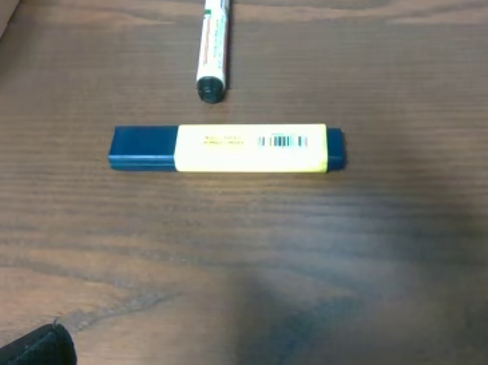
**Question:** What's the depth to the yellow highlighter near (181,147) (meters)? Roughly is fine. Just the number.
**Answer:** 0.21

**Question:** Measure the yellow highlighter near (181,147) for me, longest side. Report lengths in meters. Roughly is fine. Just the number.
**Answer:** 0.12

